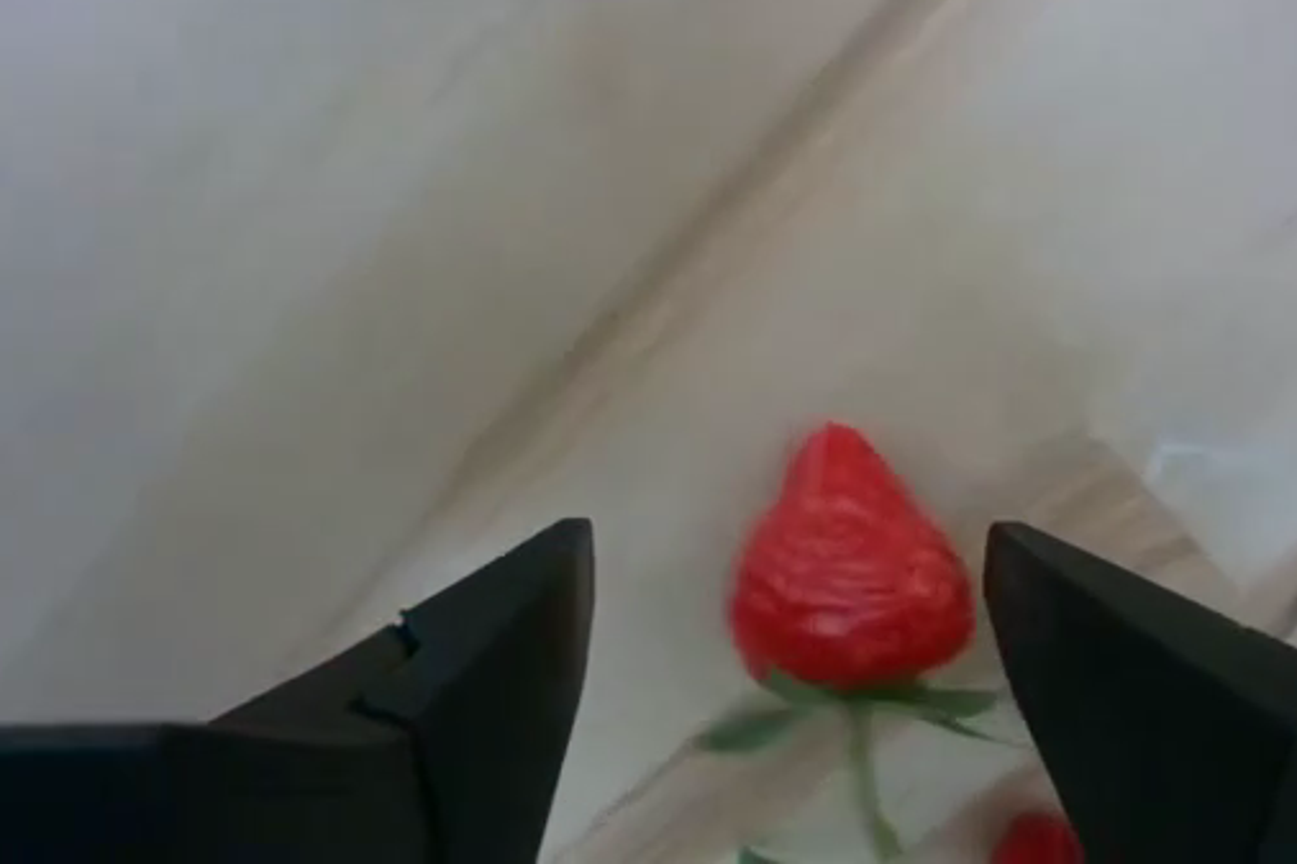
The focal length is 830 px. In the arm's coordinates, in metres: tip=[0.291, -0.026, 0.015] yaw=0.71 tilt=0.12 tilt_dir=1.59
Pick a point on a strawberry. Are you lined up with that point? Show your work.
Strawberry: pixel (852, 570)
Where the gripper would land: (793, 556)
Gap right in the picture ~ 0.005 m
Gap up in the picture ~ 0.002 m
Picture right, in the arm's axes = (cos(yaw), sin(yaw)) = (cos(0.71), sin(0.71)) = (0.758, 0.652)
Picture up, in the arm's axes = (-sin(yaw), cos(yaw)) = (-0.652, 0.758)
Move = gap right * picture right + gap up * picture up = 0.005 * (0.758, 0.652) + 0.002 * (-0.652, 0.758) = (0.002, 0.005) m
Goal = tip + move = (0.291, -0.026) + (0.002, 0.005) = (0.293, -0.021) m
Length of the move = sqrt(0.002**2 + 0.005**2) = 0.005 m
Lined up (within 0.02 m)? 0.005 < 0.02, so yes
